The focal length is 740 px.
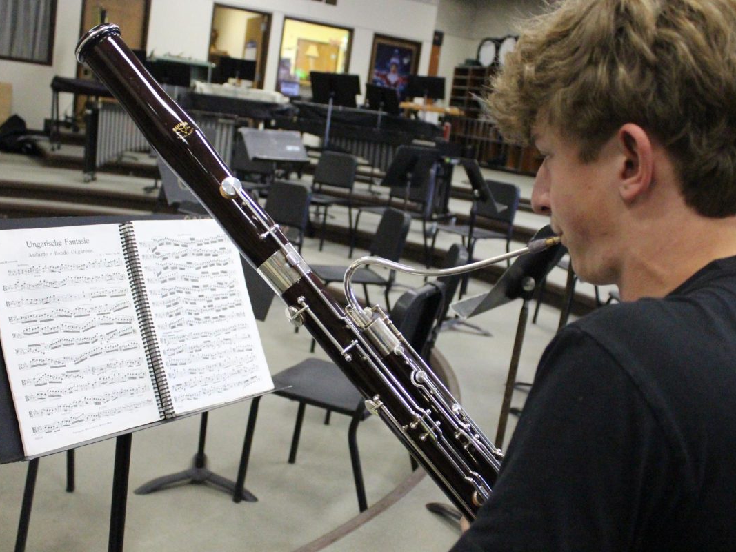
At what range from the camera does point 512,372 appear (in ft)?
7.69

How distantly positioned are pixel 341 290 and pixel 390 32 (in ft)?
28.5

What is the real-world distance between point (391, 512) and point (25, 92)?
32.8 feet

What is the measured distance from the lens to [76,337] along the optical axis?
63.2 inches

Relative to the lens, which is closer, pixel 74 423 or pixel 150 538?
pixel 74 423

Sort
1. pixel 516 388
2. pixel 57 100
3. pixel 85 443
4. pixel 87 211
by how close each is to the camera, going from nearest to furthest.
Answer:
pixel 85 443, pixel 516 388, pixel 87 211, pixel 57 100

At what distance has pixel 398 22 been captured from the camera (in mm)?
12787

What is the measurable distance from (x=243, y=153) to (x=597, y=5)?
278 inches

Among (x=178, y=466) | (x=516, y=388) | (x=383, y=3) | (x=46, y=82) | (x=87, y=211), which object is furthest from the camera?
(x=383, y=3)

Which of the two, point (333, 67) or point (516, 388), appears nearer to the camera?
point (516, 388)

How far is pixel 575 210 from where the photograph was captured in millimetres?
834

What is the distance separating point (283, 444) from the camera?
10.7ft

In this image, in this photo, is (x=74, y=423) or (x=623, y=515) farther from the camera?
(x=74, y=423)

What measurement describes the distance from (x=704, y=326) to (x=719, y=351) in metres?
0.03

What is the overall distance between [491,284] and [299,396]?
158 inches

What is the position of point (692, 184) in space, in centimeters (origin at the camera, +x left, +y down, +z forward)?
(-33, -9, 76)

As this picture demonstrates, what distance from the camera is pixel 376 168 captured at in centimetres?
919

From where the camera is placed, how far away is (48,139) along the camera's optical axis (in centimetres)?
936

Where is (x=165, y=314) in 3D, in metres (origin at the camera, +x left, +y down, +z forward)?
(0.49, 0.09, 1.79)

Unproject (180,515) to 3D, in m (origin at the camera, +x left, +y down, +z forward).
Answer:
(0.65, 0.82, 2.57)

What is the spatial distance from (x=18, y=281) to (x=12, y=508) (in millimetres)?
1312

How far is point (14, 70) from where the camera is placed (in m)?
10.2

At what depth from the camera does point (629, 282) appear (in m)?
0.82
